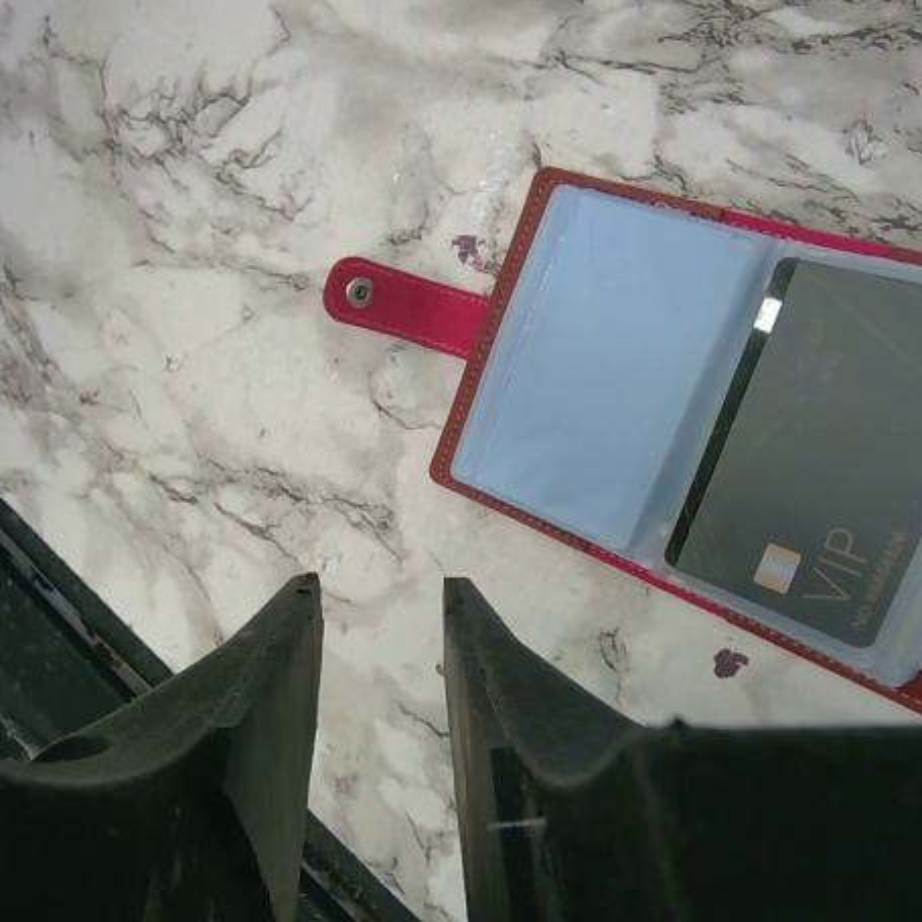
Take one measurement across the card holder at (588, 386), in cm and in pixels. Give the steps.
Actual size ≈ 10.1 cm
Opposite edges: (707, 608), (838, 237)
Size in the image = √((838 - 707)² + (608 - 237)²) = 393 px
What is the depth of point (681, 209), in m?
0.221
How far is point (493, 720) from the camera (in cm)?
8.1
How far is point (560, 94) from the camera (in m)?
0.243
